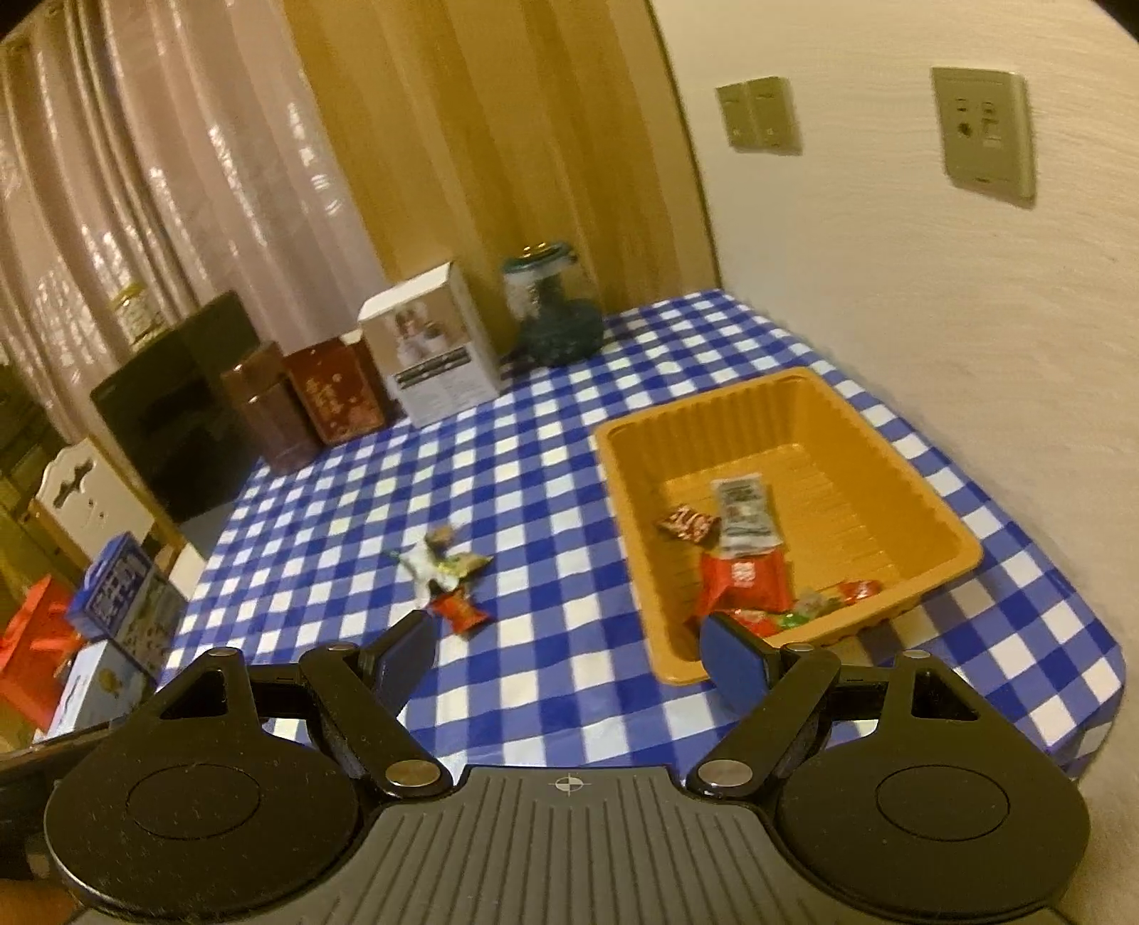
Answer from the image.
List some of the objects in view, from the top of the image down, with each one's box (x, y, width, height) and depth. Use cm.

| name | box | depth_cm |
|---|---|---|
| glass jar | [503, 242, 101, 124] | 68.6 |
| white cardboard box | [359, 263, 142, 164] | 65.6 |
| glass jar | [111, 282, 56, 71] | 77.5 |
| black monitor | [91, 292, 168, 230] | 83.6 |
| brown canister | [285, 339, 105, 106] | 70.6 |
| brown canister | [221, 342, 103, 133] | 68.1 |
| yellow plastic tray | [595, 369, 387, 315] | 39.3 |
| silver snack packet | [712, 474, 70, 82] | 38.2 |
| wrapped candy | [657, 504, 63, 41] | 42.1 |
| wrapped candy | [425, 524, 31, 31] | 51.8 |
| blue box | [66, 534, 121, 148] | 76.3 |
| red candy packet | [695, 547, 99, 73] | 33.8 |
| wrapped candy | [439, 551, 54, 30] | 45.4 |
| red candy packet | [837, 579, 46, 27] | 31.5 |
| red candy packet | [431, 586, 59, 48] | 42.2 |
| wrapped candy | [792, 591, 52, 34] | 31.9 |
| red candy packet | [727, 608, 55, 30] | 29.9 |

